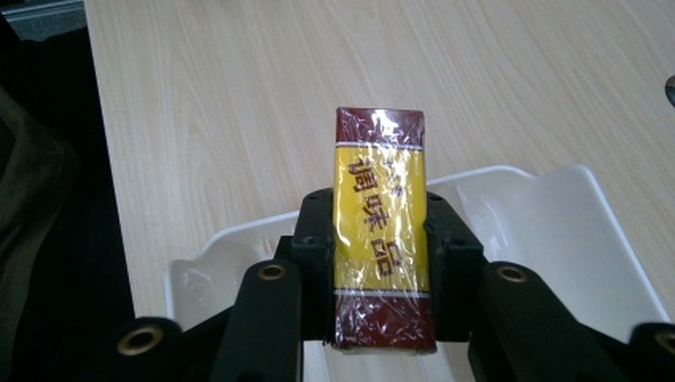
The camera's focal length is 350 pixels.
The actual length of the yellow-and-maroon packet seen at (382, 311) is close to 6.1 centimetres.
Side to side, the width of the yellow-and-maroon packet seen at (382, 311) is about 2.1 centimetres.
